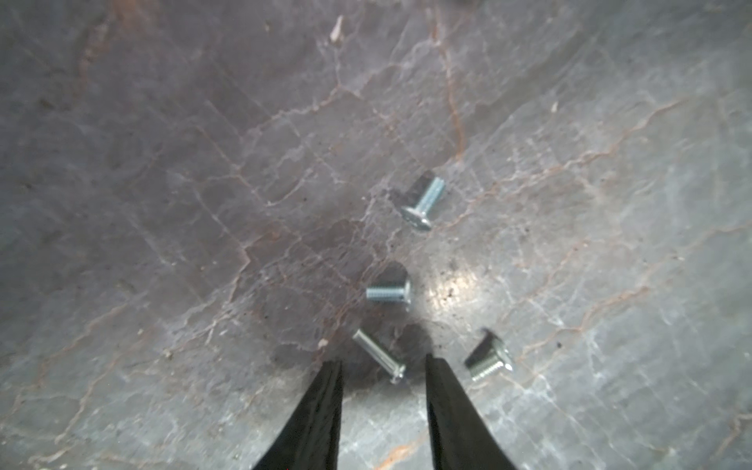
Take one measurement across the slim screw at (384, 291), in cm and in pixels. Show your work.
True size ≈ 1.6 cm
Edges: (366, 291), (411, 291)
Apparent size = 411 − 366 = 45 px
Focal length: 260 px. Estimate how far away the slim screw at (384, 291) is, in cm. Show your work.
Distance from the camera = focal length × true size ÷ apparent size = 260 × 1.6 ÷ 45 = 9.2 cm
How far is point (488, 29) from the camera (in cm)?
8.0
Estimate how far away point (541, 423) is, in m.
0.110
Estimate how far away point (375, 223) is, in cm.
8.8
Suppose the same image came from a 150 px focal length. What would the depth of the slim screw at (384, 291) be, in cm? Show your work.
Distance from the camera = focal length × true size ÷ apparent size = 150 × 1.6 ÷ 45 = 5.3 cm
